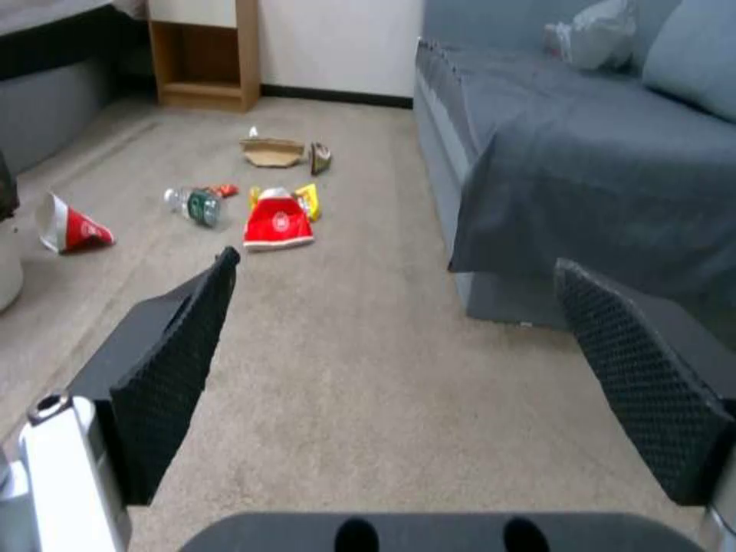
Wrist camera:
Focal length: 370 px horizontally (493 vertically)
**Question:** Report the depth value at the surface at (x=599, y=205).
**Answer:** 0.569 m

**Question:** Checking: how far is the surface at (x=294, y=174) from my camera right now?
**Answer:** 1.197 m

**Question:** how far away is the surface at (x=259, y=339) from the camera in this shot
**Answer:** 0.626 m

